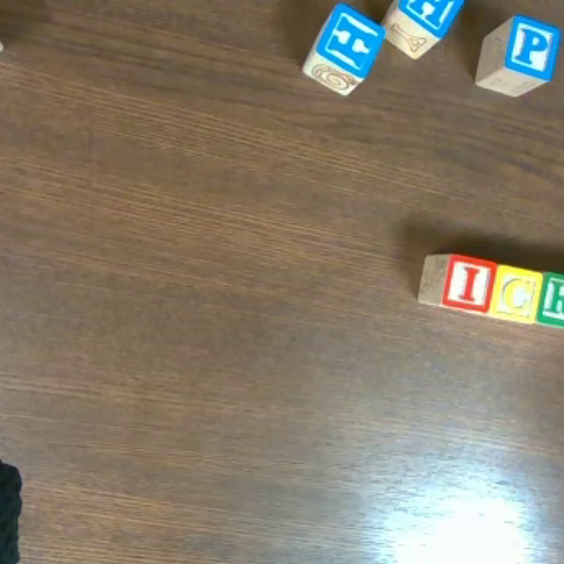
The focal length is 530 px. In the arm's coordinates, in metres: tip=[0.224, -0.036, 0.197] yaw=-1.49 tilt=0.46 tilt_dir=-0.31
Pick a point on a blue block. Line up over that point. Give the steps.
Blue block: at (533, 46)
Where the gripper would land: (209, 343)
Gap right in the picture ~ 0.178 m
Gap up in the picture ~ 0.168 m
Picture right, in the arm's axes = (cos(yaw), sin(yaw)) = (cos(-1.49), sin(-1.49)) = (0.081, -0.997)
Picture up, in the arm's axes = (-sin(yaw), cos(yaw)) = (0.997, 0.081)
Move = gap right * picture right + gap up * picture up = 0.178 * (0.081, -0.997) + 0.168 * (0.997, 0.081) = (0.182, -0.164) m
Target = tip + move = (0.224, -0.036) + (0.182, -0.164) = (0.406, -0.200) m
Length of the move = sqrt(0.182**2 + (-0.164)**2) = 0.245 m
Already lined up (within 0.02 m)? 0.245 >= 0.02, so no
